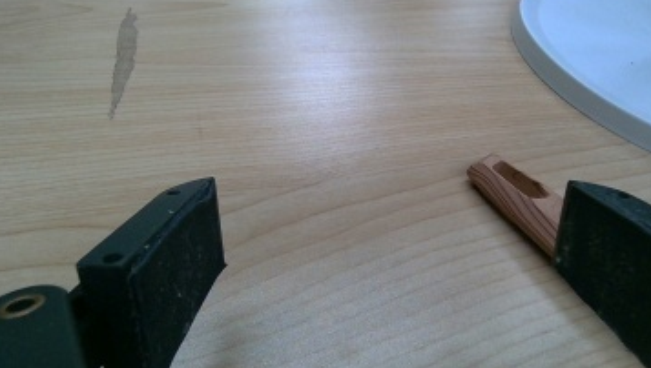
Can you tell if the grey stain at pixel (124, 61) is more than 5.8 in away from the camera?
yes
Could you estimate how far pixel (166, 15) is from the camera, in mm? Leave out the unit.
230
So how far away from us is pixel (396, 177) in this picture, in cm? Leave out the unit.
16.1
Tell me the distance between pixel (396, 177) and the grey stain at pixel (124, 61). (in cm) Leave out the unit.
14.5
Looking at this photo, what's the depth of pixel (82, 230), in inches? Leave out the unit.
5.4
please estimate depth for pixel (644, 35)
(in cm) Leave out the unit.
24.1
